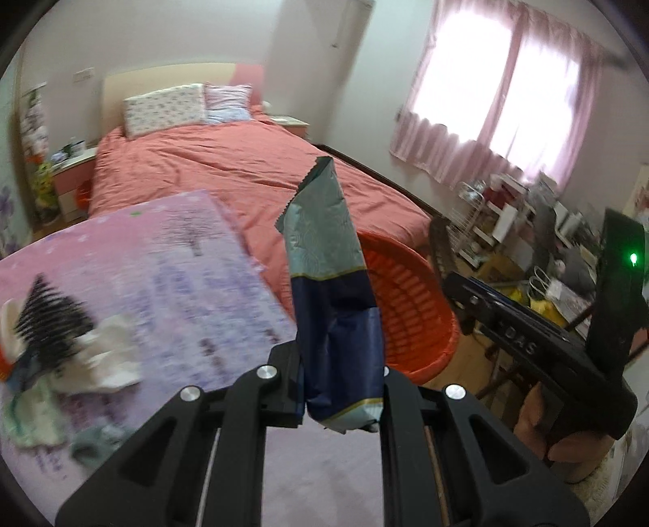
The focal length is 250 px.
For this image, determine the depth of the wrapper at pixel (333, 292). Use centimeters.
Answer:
8.2 cm
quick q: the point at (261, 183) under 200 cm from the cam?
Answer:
yes
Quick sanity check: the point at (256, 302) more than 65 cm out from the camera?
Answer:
no
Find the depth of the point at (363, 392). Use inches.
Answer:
2.6 in
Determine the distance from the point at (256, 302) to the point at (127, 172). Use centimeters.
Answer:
118.7 cm
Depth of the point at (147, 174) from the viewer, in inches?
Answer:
35.8 in
